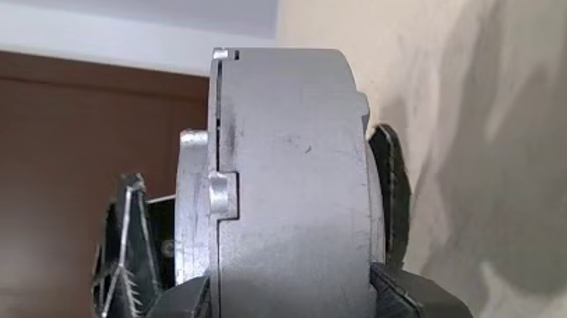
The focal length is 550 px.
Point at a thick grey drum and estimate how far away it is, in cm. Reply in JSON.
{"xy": [285, 253], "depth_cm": 9.1}
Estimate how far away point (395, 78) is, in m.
0.285
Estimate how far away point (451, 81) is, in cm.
22.3
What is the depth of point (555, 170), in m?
0.156
